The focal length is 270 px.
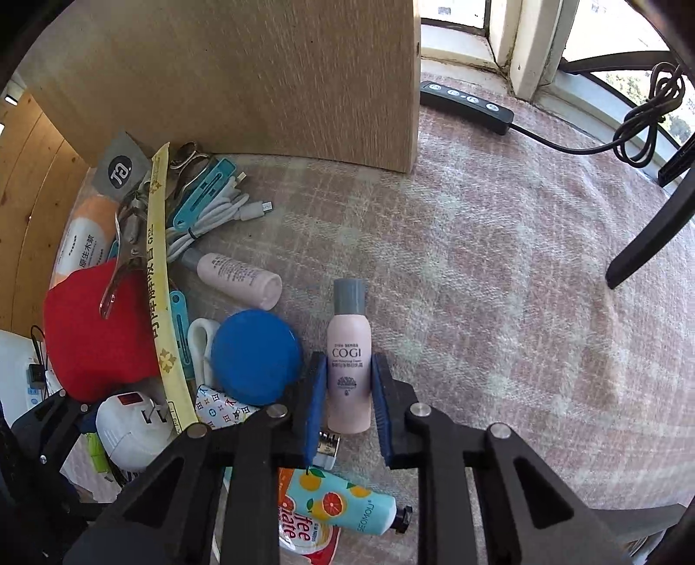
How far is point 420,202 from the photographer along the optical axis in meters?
0.138

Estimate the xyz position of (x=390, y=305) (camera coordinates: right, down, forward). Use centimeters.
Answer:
(2.1, 0.8, 13.2)

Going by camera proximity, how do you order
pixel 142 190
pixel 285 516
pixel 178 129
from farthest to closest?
pixel 142 190, pixel 178 129, pixel 285 516

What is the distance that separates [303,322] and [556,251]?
0.148 meters

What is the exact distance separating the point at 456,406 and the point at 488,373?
0.022 metres

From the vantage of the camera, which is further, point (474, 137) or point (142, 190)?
point (142, 190)

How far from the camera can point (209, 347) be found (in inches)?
5.23

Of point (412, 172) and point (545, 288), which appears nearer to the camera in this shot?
point (545, 288)

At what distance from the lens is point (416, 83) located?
89 mm

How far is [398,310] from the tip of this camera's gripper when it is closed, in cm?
3.5

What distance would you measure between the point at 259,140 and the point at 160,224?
88mm

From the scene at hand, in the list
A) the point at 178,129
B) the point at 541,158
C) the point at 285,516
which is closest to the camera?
the point at 285,516

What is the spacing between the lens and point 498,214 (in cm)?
12.7

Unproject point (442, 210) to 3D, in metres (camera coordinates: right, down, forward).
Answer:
(0.051, -0.043, 0.134)

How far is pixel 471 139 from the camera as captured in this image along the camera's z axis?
13.7cm

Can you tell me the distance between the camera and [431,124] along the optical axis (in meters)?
0.145

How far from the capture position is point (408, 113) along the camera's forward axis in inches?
4.00

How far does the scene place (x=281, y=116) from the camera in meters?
0.126

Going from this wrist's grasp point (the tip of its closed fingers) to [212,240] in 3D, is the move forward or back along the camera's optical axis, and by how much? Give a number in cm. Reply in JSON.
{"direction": "forward", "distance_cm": 3.2}

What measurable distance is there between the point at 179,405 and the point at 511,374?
177mm

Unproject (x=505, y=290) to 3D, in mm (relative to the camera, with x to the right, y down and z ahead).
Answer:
(80, 0, 120)

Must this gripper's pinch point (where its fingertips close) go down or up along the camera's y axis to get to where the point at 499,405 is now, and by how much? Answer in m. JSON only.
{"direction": "down", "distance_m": 0.021}

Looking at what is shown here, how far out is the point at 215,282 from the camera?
13.7 cm

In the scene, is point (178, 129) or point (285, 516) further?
point (178, 129)

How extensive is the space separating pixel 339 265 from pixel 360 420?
0.258 feet

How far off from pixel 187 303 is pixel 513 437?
0.617 ft

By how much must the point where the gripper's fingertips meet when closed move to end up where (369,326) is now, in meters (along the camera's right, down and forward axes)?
(0.009, -0.020, -0.007)
